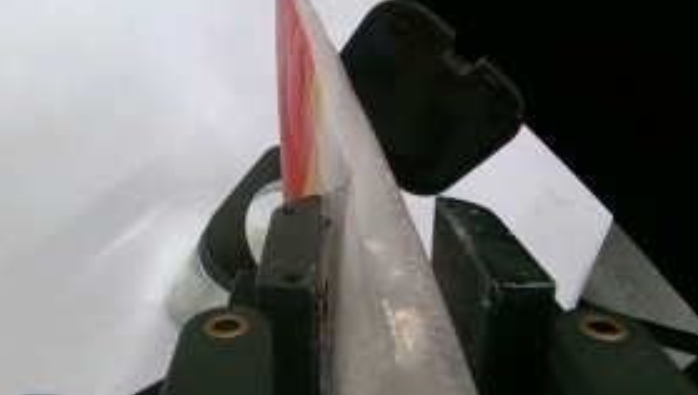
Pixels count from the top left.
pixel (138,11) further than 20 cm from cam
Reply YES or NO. YES
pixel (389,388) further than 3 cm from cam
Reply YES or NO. YES
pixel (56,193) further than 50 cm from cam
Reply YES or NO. NO
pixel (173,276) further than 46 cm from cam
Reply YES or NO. NO
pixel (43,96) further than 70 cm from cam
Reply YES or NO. NO
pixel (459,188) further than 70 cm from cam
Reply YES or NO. NO
